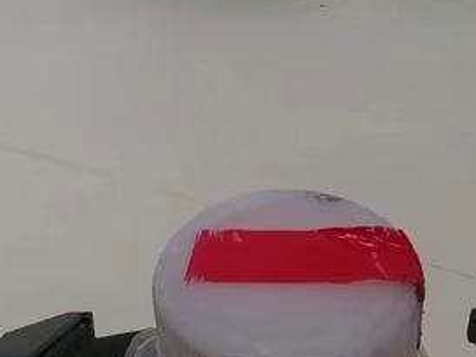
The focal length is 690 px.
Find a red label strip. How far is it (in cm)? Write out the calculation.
Pixel: (359, 252)
Edges: (191, 254), (419, 257)
Size in the image = sqrt((419 - 191)^2 + (257 - 254)^2) = 228 px
Physical size: about 3.2 cm
Distance = focal length * physical size / size in the image = 690 * 3.2 / 228 = 9.7 cm
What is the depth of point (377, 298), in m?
0.09
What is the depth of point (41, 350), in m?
0.08
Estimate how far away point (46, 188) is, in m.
0.38
